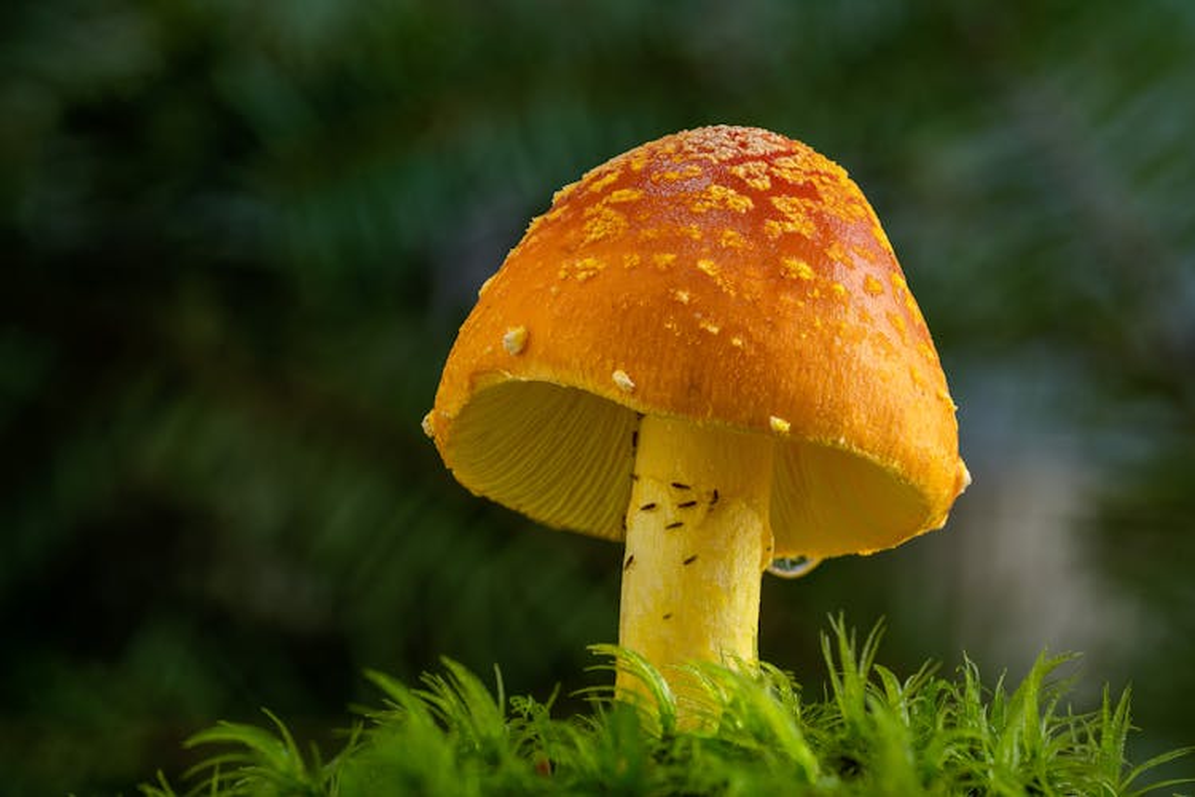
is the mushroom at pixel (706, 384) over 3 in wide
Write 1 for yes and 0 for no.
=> 0
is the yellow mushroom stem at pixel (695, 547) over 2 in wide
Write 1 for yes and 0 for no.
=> 0
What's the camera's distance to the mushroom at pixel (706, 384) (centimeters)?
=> approximately 18.7 cm
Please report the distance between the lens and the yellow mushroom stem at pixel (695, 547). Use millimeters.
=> approximately 209 mm
